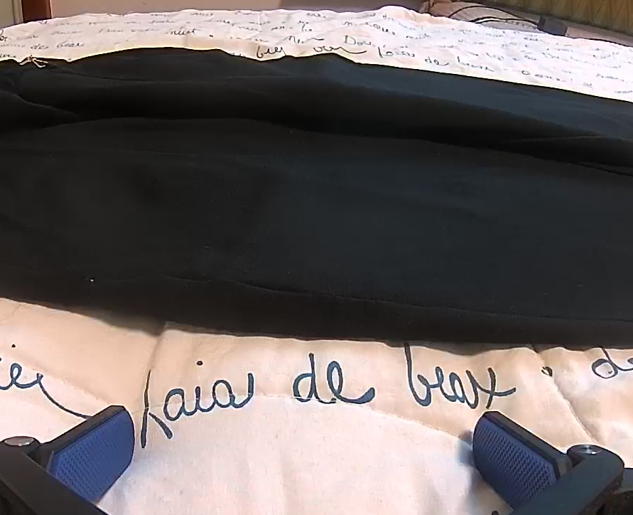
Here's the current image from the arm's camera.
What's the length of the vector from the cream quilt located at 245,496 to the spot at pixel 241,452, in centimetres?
Approximately 1.5 cm.
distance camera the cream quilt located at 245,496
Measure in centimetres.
Maybe 13.0 cm.
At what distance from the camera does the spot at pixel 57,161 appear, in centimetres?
Somewhere near 29.1 cm.
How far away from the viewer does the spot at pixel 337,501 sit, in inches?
The spot at pixel 337,501 sits about 5.1 in away.
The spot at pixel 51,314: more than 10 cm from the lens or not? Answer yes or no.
yes
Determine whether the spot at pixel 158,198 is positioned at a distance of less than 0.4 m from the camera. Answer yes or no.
yes
